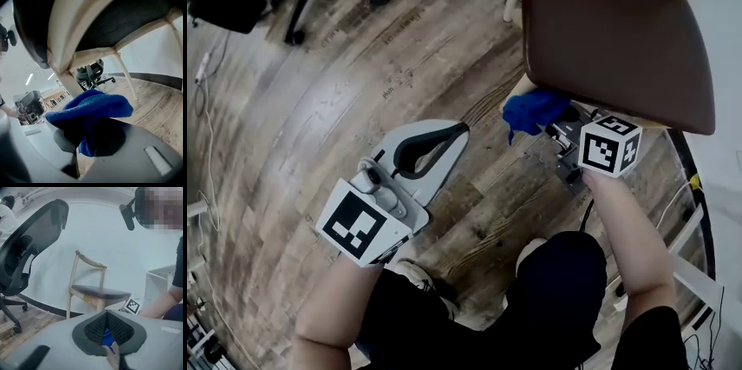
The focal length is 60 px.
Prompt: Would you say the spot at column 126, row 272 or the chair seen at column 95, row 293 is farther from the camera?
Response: the spot at column 126, row 272

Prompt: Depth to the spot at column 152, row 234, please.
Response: 78.3cm

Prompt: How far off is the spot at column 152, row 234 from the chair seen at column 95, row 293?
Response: 179.0cm

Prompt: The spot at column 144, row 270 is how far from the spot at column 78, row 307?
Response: 105.2cm

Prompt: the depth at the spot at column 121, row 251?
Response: 74.0cm

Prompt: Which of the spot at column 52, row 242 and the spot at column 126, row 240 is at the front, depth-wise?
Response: the spot at column 52, row 242

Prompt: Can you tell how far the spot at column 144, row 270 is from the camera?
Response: 69.6cm

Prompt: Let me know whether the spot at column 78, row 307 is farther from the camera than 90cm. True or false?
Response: false

